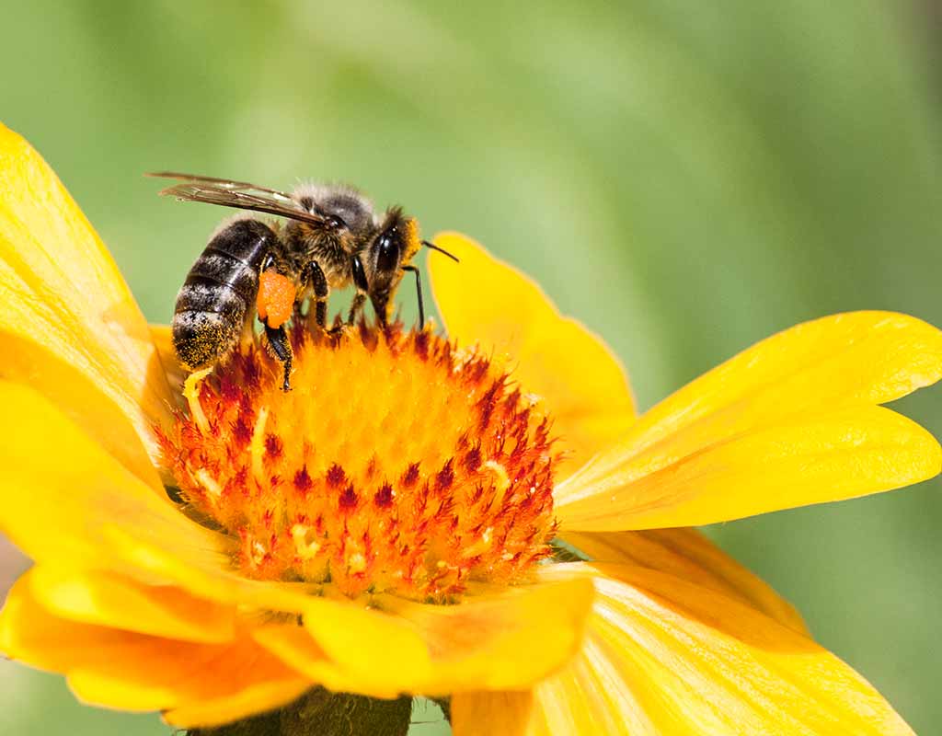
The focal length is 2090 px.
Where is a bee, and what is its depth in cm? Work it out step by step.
Location: (285, 265)
Opposite edges: (181, 291), (416, 231)
Span in pixels = √((416 - 181)² + (291 - 231)²) = 243 px
Real span ≈ 1.2 cm
Depth = focal length × real span / span in pixels = 2090 × 1.2 / 243 = 10.3 cm
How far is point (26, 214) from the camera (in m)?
0.095
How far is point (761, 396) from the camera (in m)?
0.101
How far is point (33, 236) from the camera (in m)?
0.095
